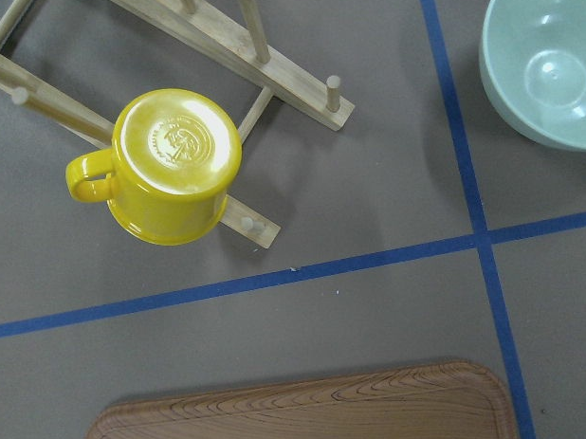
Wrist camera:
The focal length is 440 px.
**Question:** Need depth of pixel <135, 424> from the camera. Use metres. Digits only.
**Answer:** 0.312

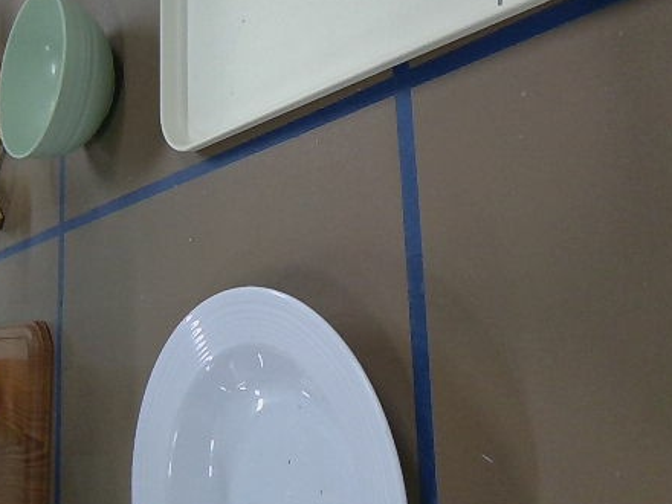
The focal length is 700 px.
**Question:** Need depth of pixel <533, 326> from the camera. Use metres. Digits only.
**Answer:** 0.284

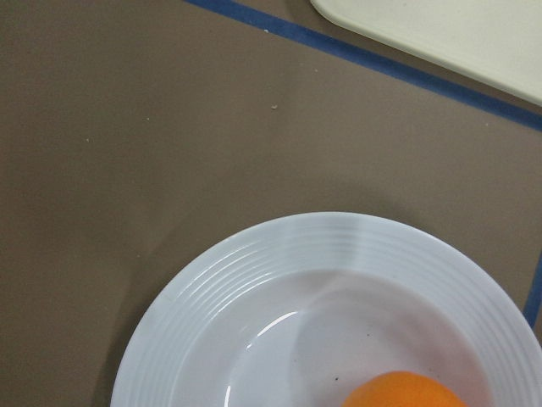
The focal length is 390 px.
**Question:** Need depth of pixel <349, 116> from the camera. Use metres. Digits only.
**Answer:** 0.237

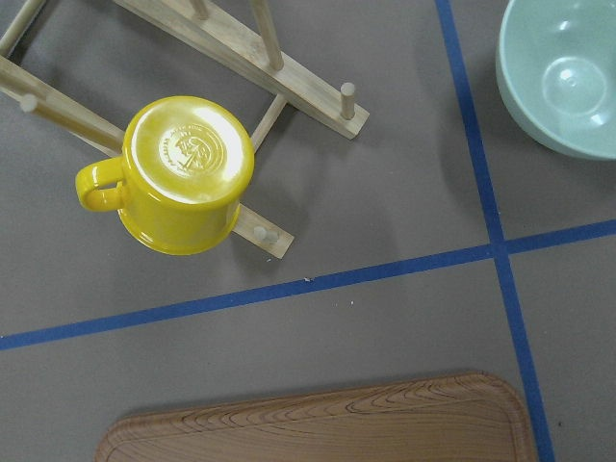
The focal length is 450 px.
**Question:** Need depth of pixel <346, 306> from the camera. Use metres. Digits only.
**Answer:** 0.319

